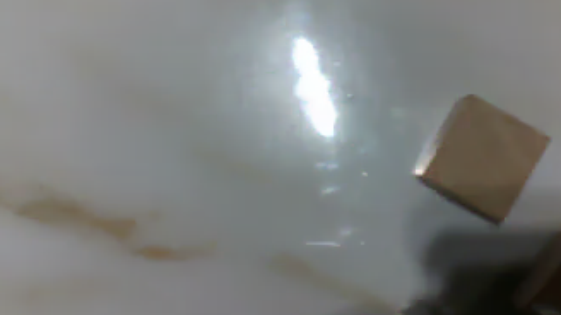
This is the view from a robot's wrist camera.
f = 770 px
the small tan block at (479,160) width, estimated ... 3.0 centimeters.
